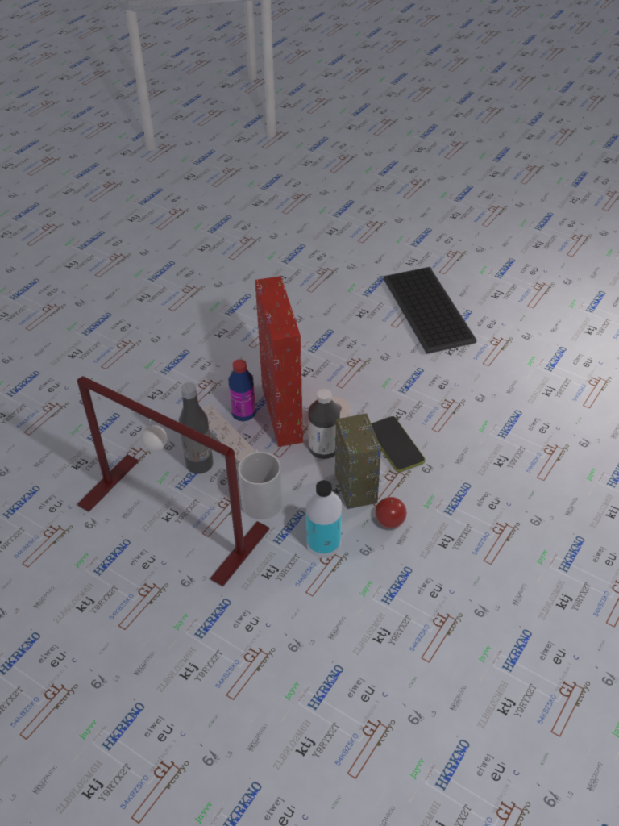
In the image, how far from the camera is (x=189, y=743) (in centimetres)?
158.4

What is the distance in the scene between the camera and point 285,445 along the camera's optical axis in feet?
6.703

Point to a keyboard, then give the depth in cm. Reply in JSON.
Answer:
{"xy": [429, 310], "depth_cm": 232.7}

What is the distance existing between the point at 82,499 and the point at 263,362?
48.3 centimetres

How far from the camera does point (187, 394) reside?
183.8 cm

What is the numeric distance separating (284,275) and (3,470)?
88.9 centimetres

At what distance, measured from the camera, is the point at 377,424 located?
6.804ft

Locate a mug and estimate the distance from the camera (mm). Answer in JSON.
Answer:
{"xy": [260, 494], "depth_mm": 1848}

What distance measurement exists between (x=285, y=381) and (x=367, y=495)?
0.946 ft

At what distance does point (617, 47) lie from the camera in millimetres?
3328

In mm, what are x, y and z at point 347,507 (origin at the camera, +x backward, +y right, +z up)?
(-1919, 79, -195)

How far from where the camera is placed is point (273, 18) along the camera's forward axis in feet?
11.563

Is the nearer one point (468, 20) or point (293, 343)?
point (293, 343)

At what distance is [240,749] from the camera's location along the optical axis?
1576mm

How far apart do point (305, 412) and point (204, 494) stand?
1.035ft

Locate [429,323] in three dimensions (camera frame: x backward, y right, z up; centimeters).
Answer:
(-229.4, 29.7, 21.9)

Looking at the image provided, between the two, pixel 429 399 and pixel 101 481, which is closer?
pixel 101 481

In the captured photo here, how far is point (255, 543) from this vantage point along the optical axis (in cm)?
185.3
